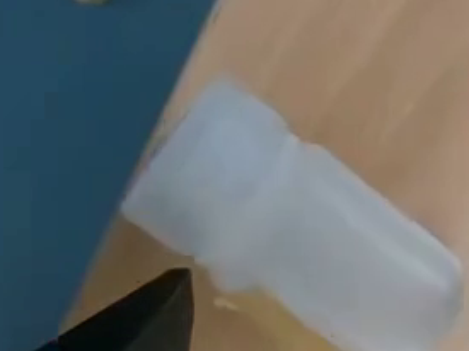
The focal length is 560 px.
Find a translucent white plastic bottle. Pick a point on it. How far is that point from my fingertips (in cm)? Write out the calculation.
Where the fingertips would meet: pixel (353, 296), depth ≈ 10.9 cm
Translucent white plastic bottle: pixel (295, 234), depth ≈ 10.4 cm
Forward = object depth - fingertip depth = 10.4 - 10.9 = -0.5 cm
Right of the fingertips ≈ -1.1 cm
Down from the fingertips ≈ -1.2 cm
Distance = √(forward² + right² + down²) = √((-0.5)² + (-1.1)² + (-1.2)²) = 1.7 cm
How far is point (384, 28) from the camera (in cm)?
14.0
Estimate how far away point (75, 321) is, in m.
0.11
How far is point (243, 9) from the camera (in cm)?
12.7
